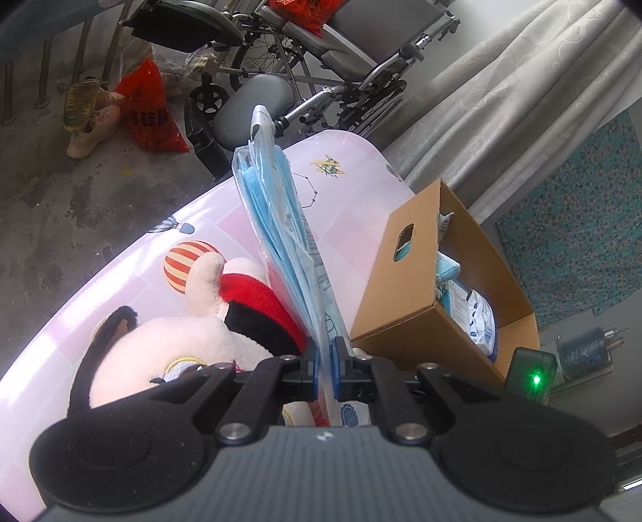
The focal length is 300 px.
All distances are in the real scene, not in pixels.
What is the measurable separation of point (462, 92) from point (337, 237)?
81.0 cm

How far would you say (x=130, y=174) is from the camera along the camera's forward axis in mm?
731

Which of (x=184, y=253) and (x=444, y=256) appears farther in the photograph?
(x=444, y=256)

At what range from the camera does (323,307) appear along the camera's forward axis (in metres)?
0.137

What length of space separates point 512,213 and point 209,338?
1.684 m

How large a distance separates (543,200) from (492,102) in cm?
92.3

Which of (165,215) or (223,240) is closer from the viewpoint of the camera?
(223,240)

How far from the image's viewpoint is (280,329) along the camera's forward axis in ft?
0.630

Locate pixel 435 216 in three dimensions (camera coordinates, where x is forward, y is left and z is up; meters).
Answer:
(0.350, -0.141, 0.073)

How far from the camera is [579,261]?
131.1cm

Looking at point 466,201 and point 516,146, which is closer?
point 516,146

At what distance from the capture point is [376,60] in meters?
1.004

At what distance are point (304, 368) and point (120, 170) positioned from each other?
3.044ft

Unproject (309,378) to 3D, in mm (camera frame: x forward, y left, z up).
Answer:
(93, 4, -34)

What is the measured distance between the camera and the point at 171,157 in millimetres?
845

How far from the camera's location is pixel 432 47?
1025 millimetres

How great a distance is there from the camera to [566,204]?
3.882 feet

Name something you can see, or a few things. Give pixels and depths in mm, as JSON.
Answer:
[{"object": "cardboard box", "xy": [405, 309], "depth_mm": 273}, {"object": "plush toy", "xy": [181, 341], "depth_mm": 133}, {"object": "pink table", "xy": [353, 169], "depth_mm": 506}]
